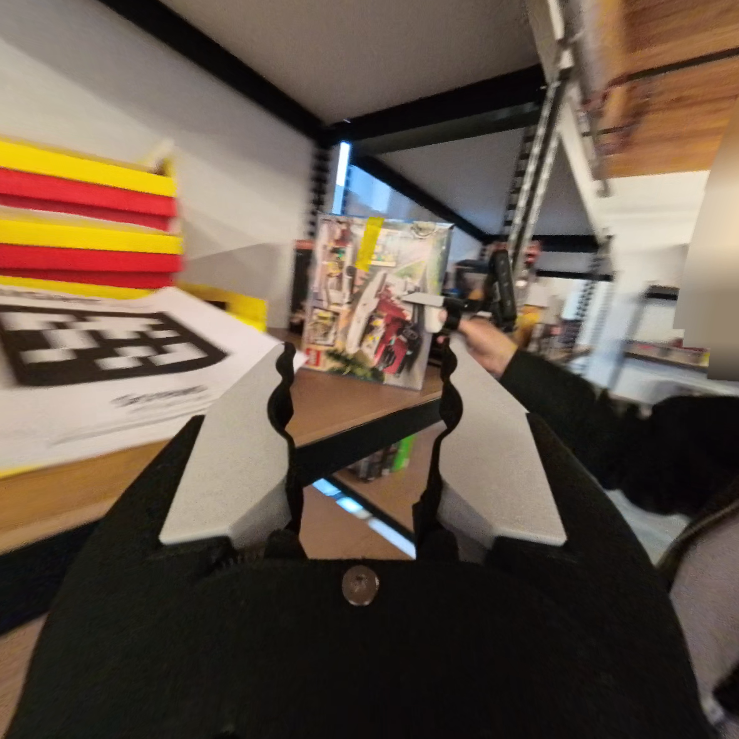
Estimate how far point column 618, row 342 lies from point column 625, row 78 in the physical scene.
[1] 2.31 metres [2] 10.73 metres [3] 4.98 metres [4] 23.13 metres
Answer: [1] 2.31 metres
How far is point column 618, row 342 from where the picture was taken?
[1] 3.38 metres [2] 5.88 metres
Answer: [1] 3.38 metres
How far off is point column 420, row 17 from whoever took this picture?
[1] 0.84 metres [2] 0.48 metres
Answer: [2] 0.48 metres
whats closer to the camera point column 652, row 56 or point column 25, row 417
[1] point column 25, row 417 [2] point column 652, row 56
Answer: [1] point column 25, row 417
